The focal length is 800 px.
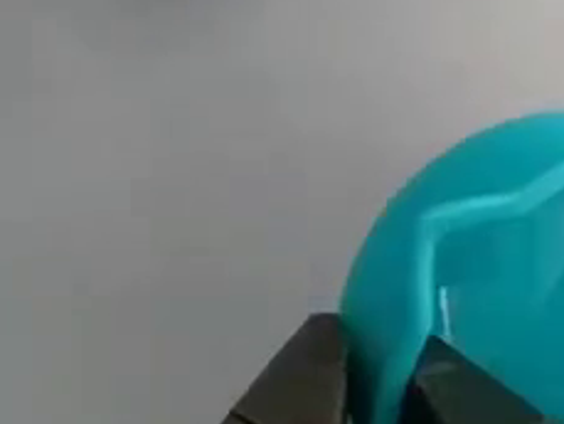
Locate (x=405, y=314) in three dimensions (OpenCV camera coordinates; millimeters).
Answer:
(14, 12, 91)

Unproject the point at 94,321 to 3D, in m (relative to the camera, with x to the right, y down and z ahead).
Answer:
(-0.037, 0.022, 0.158)

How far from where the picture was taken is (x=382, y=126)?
173 millimetres

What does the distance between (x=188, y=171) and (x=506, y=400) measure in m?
0.099

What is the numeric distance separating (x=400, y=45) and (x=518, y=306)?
7.5 centimetres

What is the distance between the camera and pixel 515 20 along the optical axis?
0.181 meters

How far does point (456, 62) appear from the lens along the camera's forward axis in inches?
6.98

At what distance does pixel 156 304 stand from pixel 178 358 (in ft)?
0.038

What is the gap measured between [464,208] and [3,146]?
9.9 cm

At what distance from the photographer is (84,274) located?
15.9 cm

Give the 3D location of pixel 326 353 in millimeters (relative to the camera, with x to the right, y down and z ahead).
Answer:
(5, 16, 91)

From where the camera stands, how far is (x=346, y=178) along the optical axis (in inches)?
6.71

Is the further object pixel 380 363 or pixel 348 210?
pixel 348 210

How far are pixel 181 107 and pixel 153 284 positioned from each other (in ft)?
0.119

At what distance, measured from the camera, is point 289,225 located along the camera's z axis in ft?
0.549

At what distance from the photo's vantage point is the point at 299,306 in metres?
0.166

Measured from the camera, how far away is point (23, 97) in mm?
159

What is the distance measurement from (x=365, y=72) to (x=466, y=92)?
2.4 centimetres

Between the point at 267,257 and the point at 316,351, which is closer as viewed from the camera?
the point at 316,351

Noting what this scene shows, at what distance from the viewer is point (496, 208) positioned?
0.307ft

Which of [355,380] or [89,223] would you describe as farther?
[89,223]
